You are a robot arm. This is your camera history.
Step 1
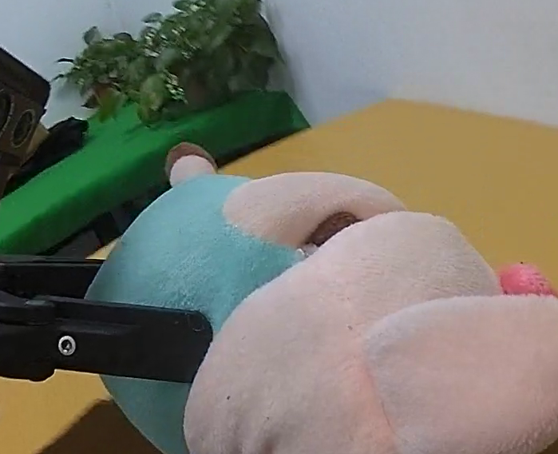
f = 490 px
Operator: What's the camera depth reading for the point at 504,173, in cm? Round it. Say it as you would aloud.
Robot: forty-eight centimetres
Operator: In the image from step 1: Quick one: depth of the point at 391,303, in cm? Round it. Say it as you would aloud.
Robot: nine centimetres
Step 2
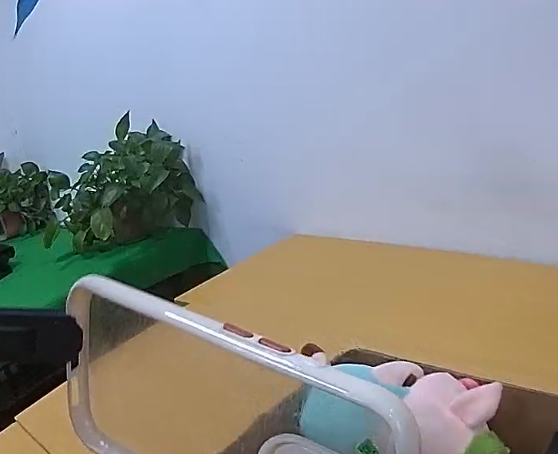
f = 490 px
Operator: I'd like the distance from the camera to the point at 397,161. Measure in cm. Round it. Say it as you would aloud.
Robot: ninety-six centimetres
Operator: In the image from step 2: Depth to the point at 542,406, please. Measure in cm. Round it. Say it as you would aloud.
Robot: thirty-seven centimetres
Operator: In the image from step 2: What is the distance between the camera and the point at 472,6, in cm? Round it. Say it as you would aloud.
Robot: seventy-seven centimetres
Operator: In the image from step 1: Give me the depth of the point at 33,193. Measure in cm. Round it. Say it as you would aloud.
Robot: one hundred fourteen centimetres
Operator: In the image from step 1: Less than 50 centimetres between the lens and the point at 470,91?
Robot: no
